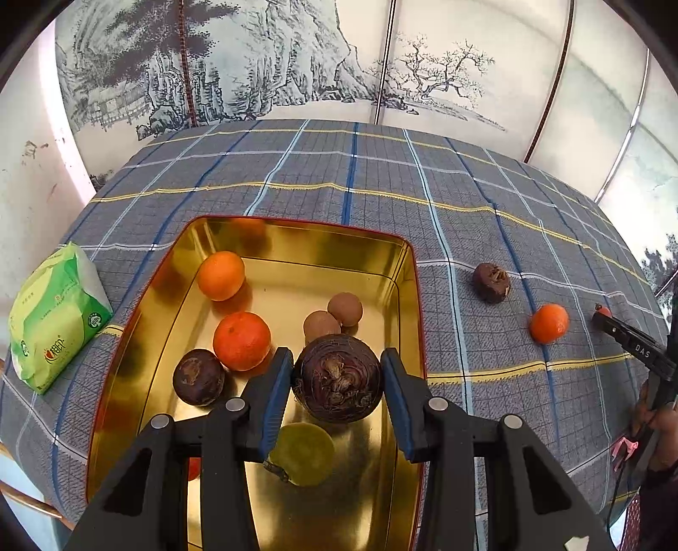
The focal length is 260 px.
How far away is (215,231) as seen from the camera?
0.193 meters

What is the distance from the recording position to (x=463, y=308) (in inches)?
8.35

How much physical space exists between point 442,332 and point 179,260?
0.705ft

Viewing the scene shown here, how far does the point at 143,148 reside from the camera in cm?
40.6

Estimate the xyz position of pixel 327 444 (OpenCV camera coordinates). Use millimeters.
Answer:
(-5, 84, 122)

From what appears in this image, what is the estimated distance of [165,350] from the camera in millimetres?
163

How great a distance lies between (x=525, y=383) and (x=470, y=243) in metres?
0.162

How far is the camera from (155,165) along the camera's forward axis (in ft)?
1.135

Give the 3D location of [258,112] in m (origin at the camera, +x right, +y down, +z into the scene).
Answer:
(-0.203, -0.455, 0.542)

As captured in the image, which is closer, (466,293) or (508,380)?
(508,380)

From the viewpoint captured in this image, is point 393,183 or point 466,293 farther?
point 393,183

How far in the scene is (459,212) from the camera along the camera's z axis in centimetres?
30.1

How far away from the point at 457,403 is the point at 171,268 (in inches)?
9.12

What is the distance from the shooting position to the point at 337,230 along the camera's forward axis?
0.188 metres

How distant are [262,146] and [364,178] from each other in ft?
0.636

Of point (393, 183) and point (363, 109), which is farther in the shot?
point (363, 109)

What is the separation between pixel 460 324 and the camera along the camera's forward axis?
0.663 ft

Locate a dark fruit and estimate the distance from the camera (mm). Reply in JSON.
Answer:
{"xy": [337, 377], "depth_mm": 100}
